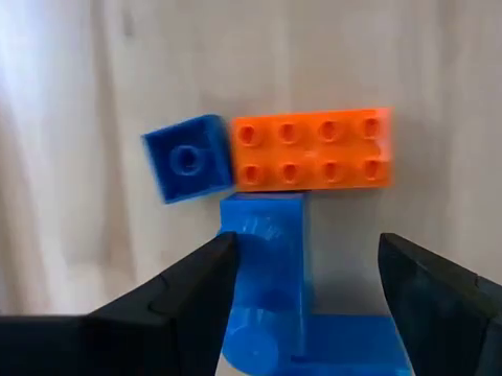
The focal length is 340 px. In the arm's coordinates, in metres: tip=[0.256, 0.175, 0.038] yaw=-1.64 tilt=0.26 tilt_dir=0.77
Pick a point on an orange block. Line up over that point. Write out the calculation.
Orange block: at (312, 148)
Where the gripper would land: (316, 236)
Error right in the picture ≈ -0.002 m
Error up in the picture ≈ 0.031 m
Picture right, in the arm's axes = (cos(yaw), sin(yaw)) = (cos(-1.64), sin(-1.64)) = (-0.069, -0.998)
Picture up, in the arm's axes = (-sin(yaw), cos(yaw)) = (0.998, -0.069)
Move = error right * picture right + error up * picture up = -0.002 * (-0.069, -0.998) + 0.031 * (0.998, -0.069) = (0.031, 0.000) m
Goal = tip + move = (0.256, 0.175) + (0.031, 0.000) = (0.287, 0.175) m
Distance to move = sqrt(0.031^2 + 0.000^2) = 0.031 m
Lined up already (within 0.02 m)? 0.031 >= 0.02, so no
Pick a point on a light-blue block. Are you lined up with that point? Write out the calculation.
Light-blue block: at (265, 277)
Where the gripper would land: (316, 236)
Error right in the picture ≈ -0.014 m
Error up in the picture ≈ -0.010 m
Picture right, in the arm's axes = (cos(yaw), sin(yaw)) = (cos(-1.64), sin(-1.64)) = (-0.069, -0.998)
Picture up, in the arm's axes = (-sin(yaw), cos(yaw)) = (0.998, -0.069)
Move = error right * picture right + error up * picture up = -0.014 * (-0.069, -0.998) + (-0.010) * (0.998, -0.069) = (-0.009, 0.015) m
Goal = tip + move = (0.256, 0.175) + (-0.009, 0.015) = (0.247, 0.190) m
Distance to move = sqrt((-0.009)^2 + 0.015^2) = 0.017 m
Lined up (within 0.02 m)? 0.017 < 0.02, so yes
